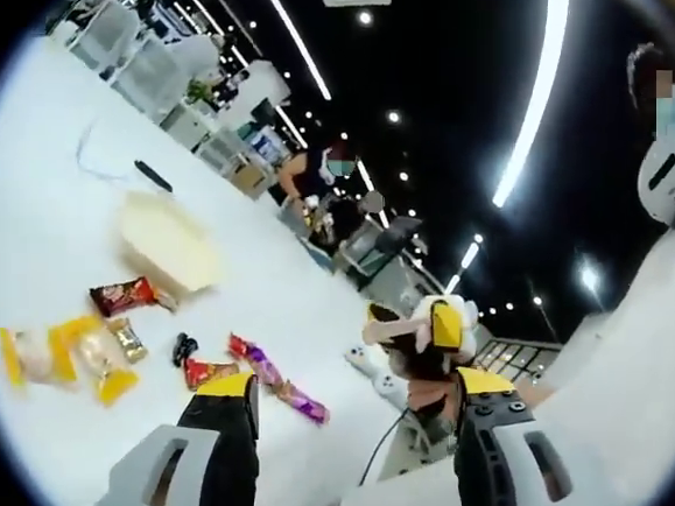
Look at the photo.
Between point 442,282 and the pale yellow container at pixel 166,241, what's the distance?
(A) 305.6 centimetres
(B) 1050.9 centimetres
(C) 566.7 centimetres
C
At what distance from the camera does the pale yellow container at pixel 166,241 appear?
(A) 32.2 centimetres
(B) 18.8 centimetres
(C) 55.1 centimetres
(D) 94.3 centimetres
A
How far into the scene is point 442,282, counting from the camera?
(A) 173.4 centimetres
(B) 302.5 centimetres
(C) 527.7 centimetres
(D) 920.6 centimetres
C
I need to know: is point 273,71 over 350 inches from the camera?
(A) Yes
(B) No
B
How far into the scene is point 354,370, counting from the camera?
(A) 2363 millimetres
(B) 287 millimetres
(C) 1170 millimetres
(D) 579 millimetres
D
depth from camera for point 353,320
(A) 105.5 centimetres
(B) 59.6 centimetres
A
